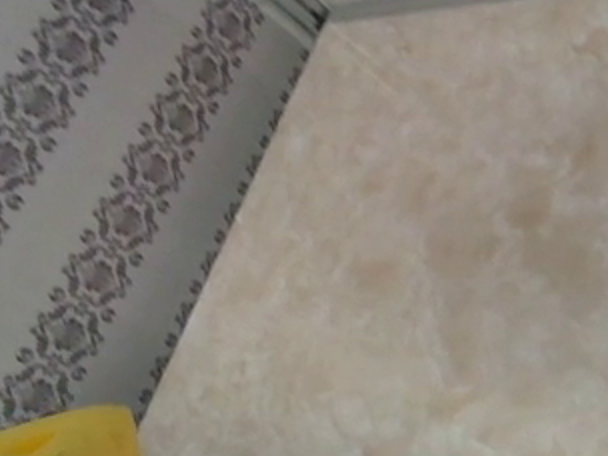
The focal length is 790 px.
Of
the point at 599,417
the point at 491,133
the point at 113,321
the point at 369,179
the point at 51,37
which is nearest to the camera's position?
the point at 599,417

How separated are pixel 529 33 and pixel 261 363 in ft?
1.184

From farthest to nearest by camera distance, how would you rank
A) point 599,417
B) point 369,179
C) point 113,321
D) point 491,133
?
point 113,321 → point 369,179 → point 491,133 → point 599,417

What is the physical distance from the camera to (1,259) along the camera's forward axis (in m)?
0.764

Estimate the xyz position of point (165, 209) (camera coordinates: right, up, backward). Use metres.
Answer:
(-0.141, 0.022, -0.857)

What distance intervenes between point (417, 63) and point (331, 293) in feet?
0.754

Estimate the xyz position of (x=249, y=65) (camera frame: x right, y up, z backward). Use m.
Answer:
(-0.061, 0.185, -0.900)

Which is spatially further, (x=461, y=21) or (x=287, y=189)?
(x=287, y=189)

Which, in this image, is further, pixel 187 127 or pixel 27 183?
pixel 187 127

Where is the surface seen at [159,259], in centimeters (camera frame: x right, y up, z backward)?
(-14.6, -3.0, -85.8)

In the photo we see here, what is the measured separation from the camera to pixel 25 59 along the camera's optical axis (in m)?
0.754

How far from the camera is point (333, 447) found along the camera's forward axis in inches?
23.59

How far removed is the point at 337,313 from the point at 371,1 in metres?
0.371

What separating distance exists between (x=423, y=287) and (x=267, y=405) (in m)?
0.168

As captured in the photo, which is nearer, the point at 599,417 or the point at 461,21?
the point at 599,417

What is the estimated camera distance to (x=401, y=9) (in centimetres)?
79.2

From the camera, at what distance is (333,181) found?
73.8cm

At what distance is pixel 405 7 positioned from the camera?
0.791m

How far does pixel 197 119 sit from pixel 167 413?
0.992ft

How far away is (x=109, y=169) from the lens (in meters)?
0.815

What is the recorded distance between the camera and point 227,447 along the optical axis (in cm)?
68.3

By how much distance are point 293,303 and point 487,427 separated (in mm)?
239

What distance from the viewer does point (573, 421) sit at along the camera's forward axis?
0.467m
